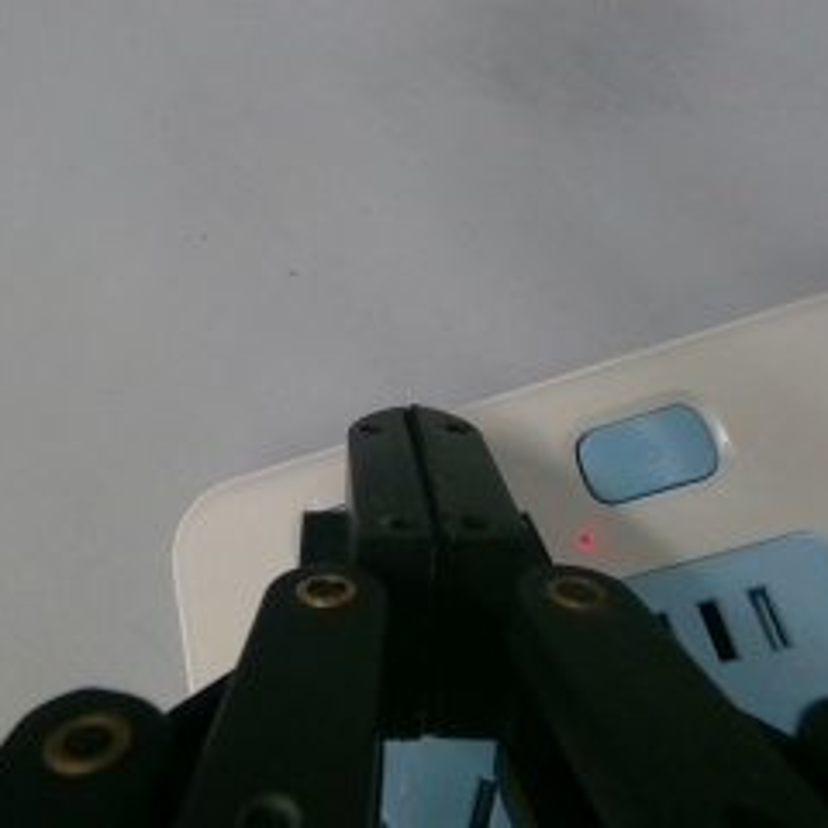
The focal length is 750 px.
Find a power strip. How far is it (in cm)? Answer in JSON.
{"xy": [805, 398], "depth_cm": 10.2}
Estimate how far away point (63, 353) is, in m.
0.178
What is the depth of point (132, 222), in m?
0.185
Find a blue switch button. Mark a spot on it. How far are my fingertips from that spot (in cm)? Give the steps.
Where the fingertips would meet: pixel (389, 457), depth ≈ 11.2 cm
Blue switch button: pixel (646, 453), depth ≈ 10.6 cm
Ahead = object depth - fingertip depth = 10.6 - 11.2 = -0.6 cm
Right of the fingertips ≈ 3.6 cm
Down from the fingertips ≈ -0.1 cm
Straight-line distance = √(ahead² + right² + down²) = √((-0.6)² + 3.6² + (-0.1)²) = 3.7 cm
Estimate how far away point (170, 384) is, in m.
0.166
